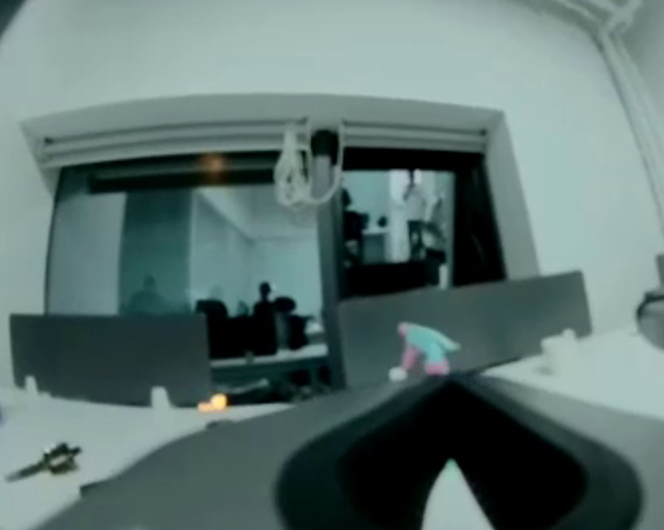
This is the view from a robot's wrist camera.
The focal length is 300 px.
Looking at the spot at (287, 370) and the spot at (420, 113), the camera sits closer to the spot at (420, 113).
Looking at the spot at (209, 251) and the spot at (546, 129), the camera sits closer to the spot at (546, 129).
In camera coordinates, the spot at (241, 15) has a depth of 113.6 centimetres.
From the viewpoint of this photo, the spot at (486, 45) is 114.7 centimetres away.
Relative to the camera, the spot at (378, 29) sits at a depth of 113.6 centimetres.
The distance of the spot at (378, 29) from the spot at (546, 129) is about 93.3 centimetres.
